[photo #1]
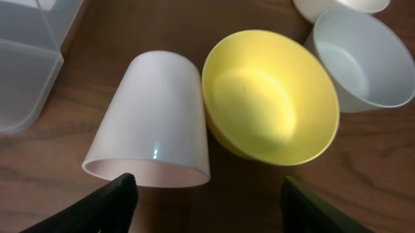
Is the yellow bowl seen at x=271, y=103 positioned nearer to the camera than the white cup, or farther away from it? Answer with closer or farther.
farther
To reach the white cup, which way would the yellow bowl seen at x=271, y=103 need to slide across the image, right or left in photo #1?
left
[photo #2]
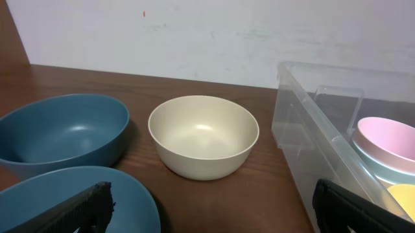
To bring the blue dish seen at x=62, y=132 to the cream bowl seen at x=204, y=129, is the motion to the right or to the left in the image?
right
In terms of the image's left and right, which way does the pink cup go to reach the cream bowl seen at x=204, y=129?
left
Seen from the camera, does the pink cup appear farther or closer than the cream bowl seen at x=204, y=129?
closer
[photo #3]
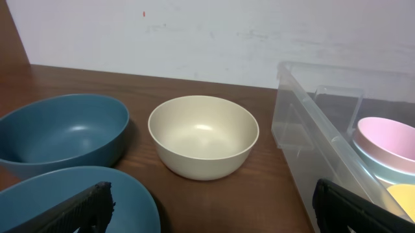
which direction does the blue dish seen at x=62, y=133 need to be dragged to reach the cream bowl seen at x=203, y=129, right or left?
right
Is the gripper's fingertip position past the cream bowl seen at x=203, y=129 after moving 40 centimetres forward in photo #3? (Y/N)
Y
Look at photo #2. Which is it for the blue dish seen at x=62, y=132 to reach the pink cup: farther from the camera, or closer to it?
closer
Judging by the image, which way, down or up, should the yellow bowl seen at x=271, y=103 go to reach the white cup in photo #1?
down
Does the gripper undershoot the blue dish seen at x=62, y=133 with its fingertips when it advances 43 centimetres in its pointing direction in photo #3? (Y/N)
N
